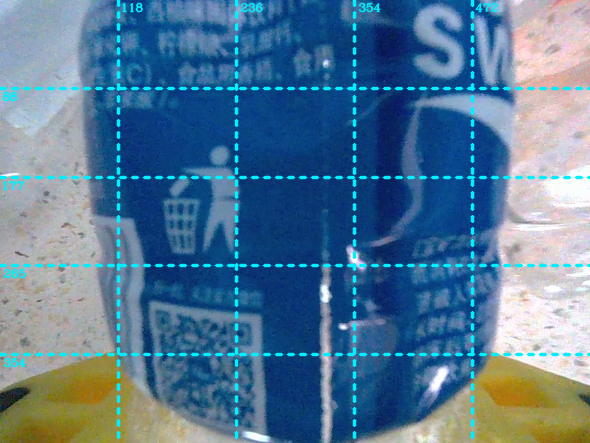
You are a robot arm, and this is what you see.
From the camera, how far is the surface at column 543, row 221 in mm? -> ~146 mm
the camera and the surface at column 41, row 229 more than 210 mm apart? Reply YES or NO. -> NO
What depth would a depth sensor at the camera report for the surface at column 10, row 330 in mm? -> ~111 mm
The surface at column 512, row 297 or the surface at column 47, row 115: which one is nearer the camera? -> the surface at column 47, row 115
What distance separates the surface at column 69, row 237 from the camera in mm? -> ~113 mm
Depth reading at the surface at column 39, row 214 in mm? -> ~111 mm
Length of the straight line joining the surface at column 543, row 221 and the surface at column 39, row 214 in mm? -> ~186 mm
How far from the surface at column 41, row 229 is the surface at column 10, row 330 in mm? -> ~33 mm
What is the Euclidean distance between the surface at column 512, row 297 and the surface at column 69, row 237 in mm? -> ~165 mm
